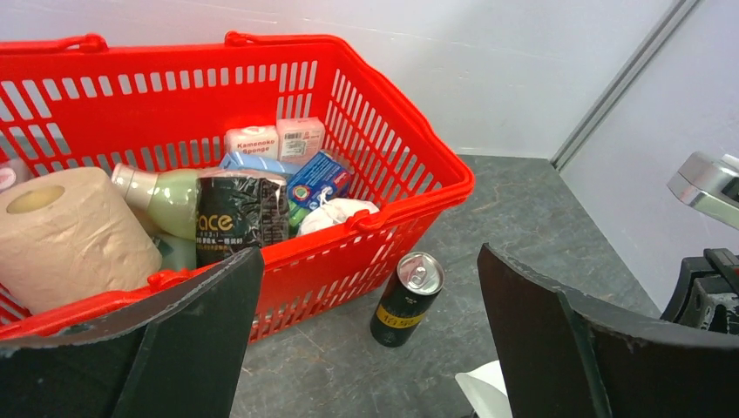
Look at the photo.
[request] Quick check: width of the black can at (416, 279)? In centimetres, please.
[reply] 5.1
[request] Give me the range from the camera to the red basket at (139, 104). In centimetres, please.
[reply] 44.0
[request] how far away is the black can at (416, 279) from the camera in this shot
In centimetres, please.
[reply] 40.5
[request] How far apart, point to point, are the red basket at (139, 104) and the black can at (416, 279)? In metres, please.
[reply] 0.380
